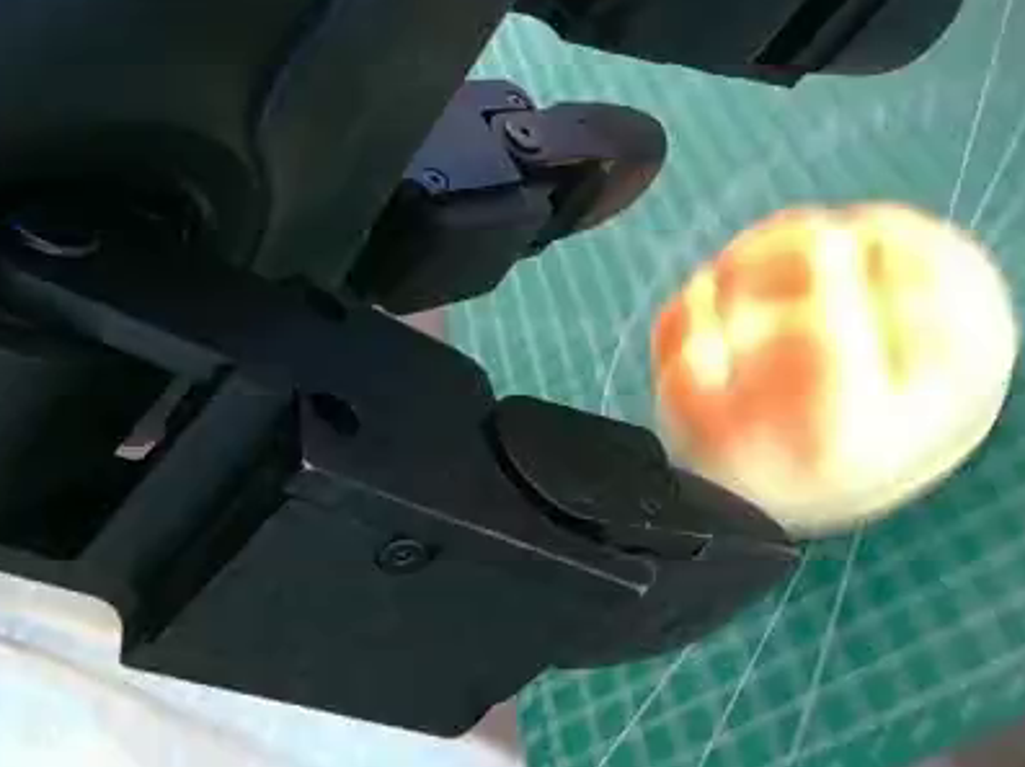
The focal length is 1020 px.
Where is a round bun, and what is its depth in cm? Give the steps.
Pixel: (837, 365)
Edge pixels: (733, 240), (939, 481)
Size in the image = sqrt((939 - 733)^2 + (481 - 240)^2) = 317 px
Real size: about 6.8 cm
Depth = focal length * real size / size in the image = 1020 * 6.8 / 317 = 21.9 cm
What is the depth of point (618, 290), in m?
0.314
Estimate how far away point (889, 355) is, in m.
0.203
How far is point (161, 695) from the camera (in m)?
0.385
